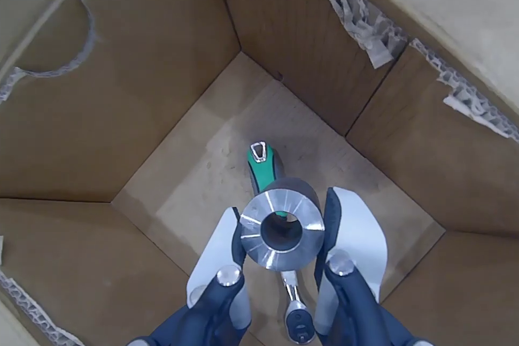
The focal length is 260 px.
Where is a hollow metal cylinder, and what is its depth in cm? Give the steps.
Pixel: (282, 241)
Opposite edges: (241, 227), (323, 221)
Size in pixels = √((323 − 241)² + (227 − 221)²) = 82 px
Physical size ≈ 3.4 cm
Distance from the camera = focal length × physical size / size in pixels = 260 × 3.4 / 82 = 10.8 cm
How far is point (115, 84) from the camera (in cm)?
18.1
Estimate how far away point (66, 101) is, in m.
0.162
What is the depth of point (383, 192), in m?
0.264
